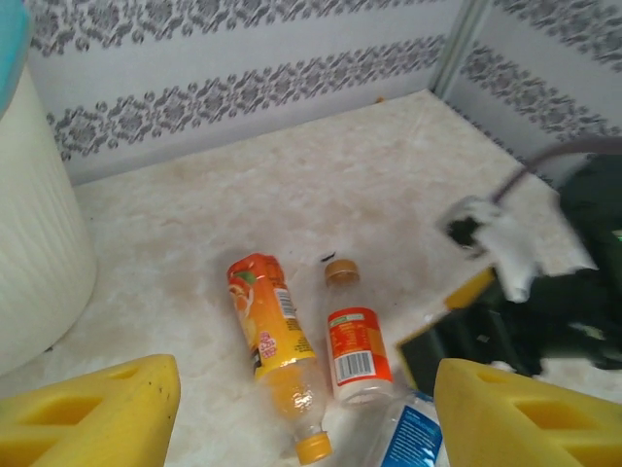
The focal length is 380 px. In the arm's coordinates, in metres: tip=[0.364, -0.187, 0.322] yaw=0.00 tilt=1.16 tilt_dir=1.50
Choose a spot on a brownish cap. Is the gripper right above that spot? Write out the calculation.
Brownish cap: pixel (342, 271)
Spot straight below the gripper: below the picture
Gap right in the picture ~ 0.083 m
Gap up in the picture ~ 0.215 m
Picture right, in the arm's axes = (cos(yaw), sin(yaw)) = (cos(0.00), sin(0.00)) = (1.000, 0.000)
Picture up, in the arm's axes = (-sin(yaw), cos(yaw)) = (0.000, 1.000)
Move = gap right * picture right + gap up * picture up = 0.083 * (1.000, 0.000) + 0.215 * (0.000, 1.000) = (0.083, 0.215) m
New position = tip + move = (0.364, -0.187) + (0.083, 0.215) = (0.447, 0.028) m
Length of the move = sqrt(0.083**2 + 0.215**2) = 0.230 m
Lined up (within 0.02 m)? 0.230 >= 0.02, so no
